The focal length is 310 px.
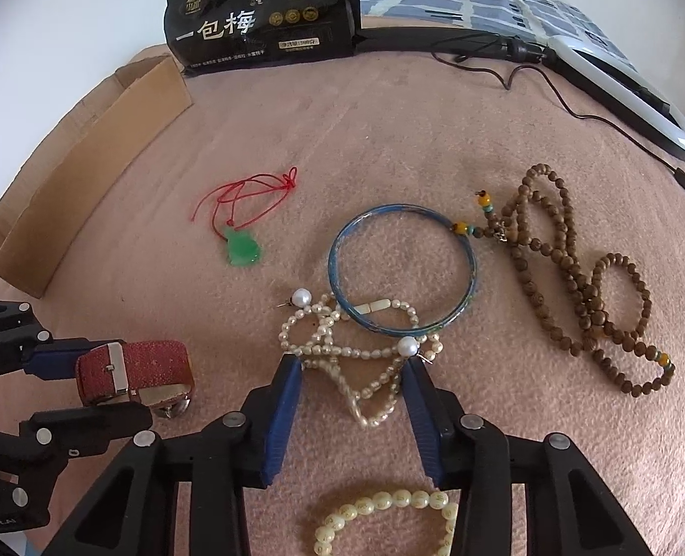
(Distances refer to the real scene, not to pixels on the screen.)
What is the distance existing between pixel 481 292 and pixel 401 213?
2.26 inches

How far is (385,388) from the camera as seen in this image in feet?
0.39

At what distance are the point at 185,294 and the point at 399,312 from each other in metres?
0.11

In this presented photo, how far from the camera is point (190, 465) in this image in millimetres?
63

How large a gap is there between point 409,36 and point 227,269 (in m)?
0.29

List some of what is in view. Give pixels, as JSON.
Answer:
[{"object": "pearl necklace", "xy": [354, 354]}, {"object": "blue bangle", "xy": [402, 270]}]

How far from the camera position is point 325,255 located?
15.0 centimetres

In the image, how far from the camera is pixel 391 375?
4.73 inches

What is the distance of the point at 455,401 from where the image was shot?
3.47 inches

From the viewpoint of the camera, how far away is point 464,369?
0.12 metres

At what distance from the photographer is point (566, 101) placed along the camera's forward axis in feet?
0.65

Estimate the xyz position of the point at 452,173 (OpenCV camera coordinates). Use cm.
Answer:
(6.4, -6.1, 16.4)

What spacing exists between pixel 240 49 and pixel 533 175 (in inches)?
12.69

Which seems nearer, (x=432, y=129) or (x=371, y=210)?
(x=371, y=210)

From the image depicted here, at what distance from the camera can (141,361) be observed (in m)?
0.09

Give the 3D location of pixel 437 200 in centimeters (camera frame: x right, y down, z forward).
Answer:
(5.1, -4.2, 15.7)

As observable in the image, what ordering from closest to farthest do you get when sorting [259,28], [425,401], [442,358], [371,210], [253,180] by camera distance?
[425,401] → [442,358] → [371,210] → [253,180] → [259,28]

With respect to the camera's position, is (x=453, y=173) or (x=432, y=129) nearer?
(x=453, y=173)
